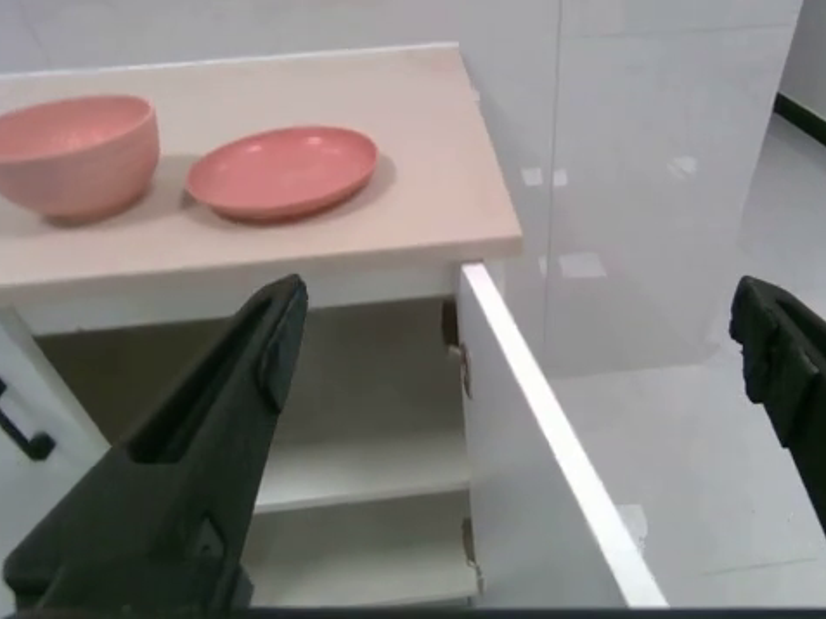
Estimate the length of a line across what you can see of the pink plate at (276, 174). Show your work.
Actual span ~ 16.2 cm
Edge pixels: (187, 190), (375, 158)
Apparent span = sqrt((375 - 187)**2 + (190 - 158)**2) = 191 px
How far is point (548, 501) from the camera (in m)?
0.345
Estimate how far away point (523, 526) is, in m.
0.427
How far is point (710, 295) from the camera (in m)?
1.262
